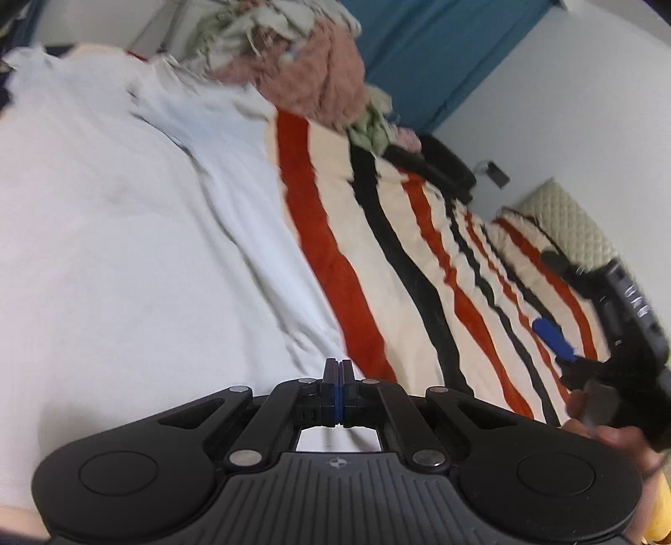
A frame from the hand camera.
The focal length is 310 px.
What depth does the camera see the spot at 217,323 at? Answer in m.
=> ~0.242 m
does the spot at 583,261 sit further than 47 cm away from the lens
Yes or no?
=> Yes
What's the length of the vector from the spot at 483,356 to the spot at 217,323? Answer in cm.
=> ~47.9 cm
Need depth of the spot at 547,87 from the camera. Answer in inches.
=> ~51.9 in
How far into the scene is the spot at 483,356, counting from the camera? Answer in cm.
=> ~53.3 cm
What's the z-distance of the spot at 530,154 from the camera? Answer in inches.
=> ~56.8 in
